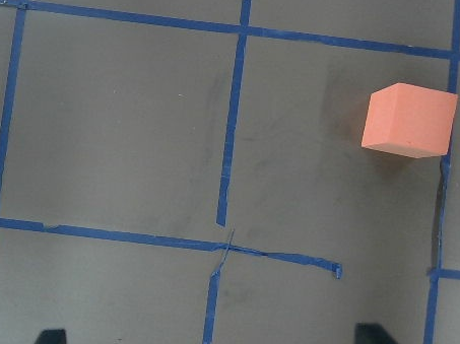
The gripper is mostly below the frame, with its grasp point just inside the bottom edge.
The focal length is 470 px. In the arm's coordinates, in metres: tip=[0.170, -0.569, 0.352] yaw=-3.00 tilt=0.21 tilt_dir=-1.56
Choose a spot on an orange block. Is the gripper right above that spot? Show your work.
Orange block: at (408, 123)
Spot straight below the gripper: (179, 255)
Gap right in the picture ≈ 0.221 m
Gap up in the picture ≈ 0.126 m
Picture right, in the arm's axes = (cos(yaw), sin(yaw)) = (cos(-3.00), sin(-3.00)) = (-0.990, -0.141)
Picture up, in the arm's axes = (-sin(yaw), cos(yaw)) = (0.141, -0.990)
Move = gap right × picture right + gap up × picture up = 0.221 × (-0.990, -0.141) + 0.126 × (0.141, -0.990) = (-0.201, -0.156) m
New position = tip + move = (0.170, -0.569) + (-0.201, -0.156) = (-0.031, -0.725) m
Distance to move = √((-0.201)² + (-0.156)²) = 0.254 m
Lined up (within 0.02 m)? 0.254 ≥ 0.02, so no
